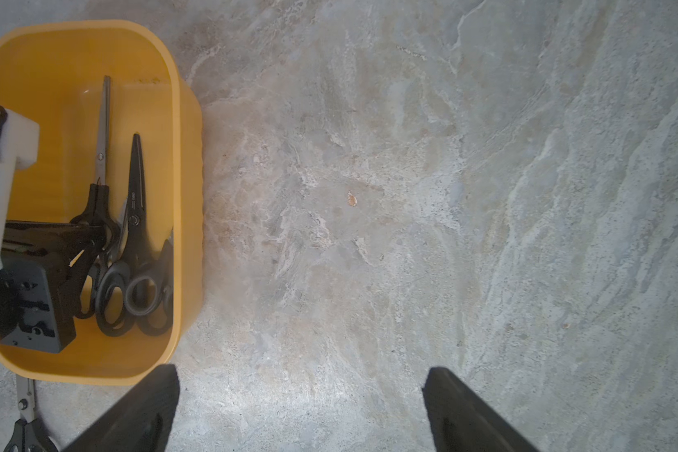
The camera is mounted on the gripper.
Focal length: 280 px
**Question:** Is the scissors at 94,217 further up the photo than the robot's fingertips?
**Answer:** yes

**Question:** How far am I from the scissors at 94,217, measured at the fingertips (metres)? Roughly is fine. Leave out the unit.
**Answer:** 0.26

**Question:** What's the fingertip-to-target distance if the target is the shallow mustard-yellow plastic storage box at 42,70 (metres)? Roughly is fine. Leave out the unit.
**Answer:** 0.30

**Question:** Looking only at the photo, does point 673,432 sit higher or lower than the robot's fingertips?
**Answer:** lower

